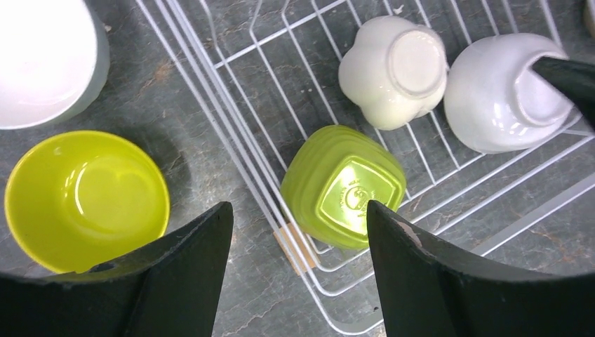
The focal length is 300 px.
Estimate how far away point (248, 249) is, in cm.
29.8
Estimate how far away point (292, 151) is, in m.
0.294
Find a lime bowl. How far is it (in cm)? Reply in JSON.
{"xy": [88, 196], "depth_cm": 26.2}
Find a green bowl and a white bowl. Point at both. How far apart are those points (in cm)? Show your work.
Green bowl: at (344, 171), depth ≈ 22.6 cm
White bowl: at (393, 67), depth ≈ 23.2 cm
Offset across the image ≈ 8.9 cm
Depth offset = 23.2 - 22.6 = 0.6 cm
Total distance = √(offset across the image² + depth offset²) = √(8.9² + 0.6²) = 8.9 cm
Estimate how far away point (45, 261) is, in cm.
22.5
